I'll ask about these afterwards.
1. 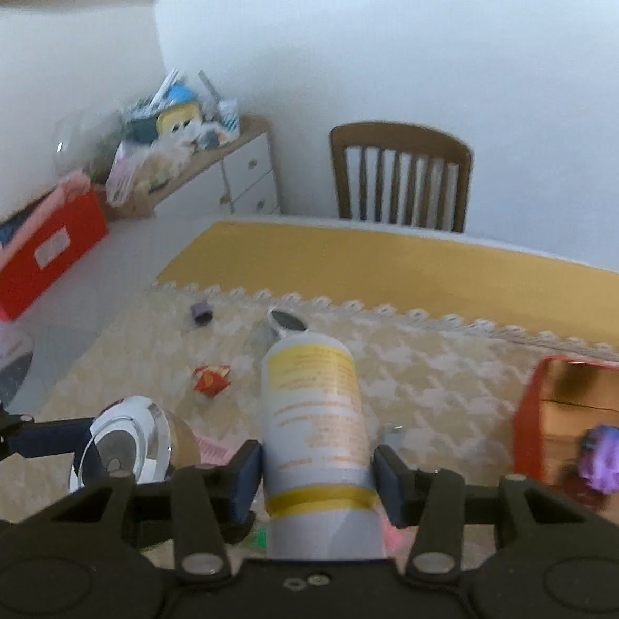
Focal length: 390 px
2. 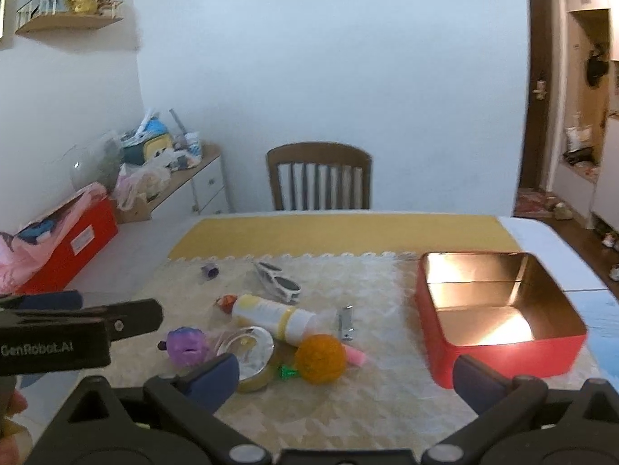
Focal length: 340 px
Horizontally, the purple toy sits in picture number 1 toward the right.
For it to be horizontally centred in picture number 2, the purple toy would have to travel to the right.
